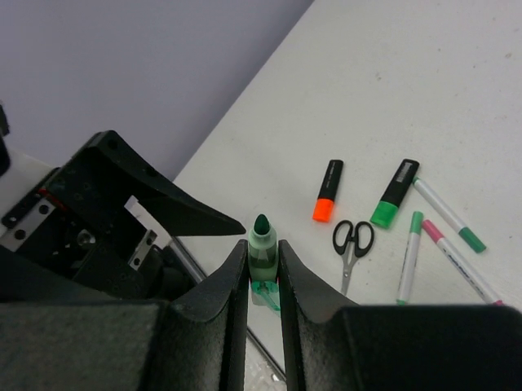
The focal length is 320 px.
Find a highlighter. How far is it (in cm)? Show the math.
Position in the image: (323, 209)
Opposite edges: (320, 221), (337, 159)
Size in pixels = √((337 − 320)² + (221 − 159)²) = 64 px
True size ≈ 10.4 cm
Depth = focal length × true size / size in pixels = 320 × 10.4 / 64 = 52.0 cm
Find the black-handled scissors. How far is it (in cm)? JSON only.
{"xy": [360, 252], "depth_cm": 43.3}
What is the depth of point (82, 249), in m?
0.217
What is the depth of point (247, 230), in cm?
56.0
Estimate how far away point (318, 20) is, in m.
0.713
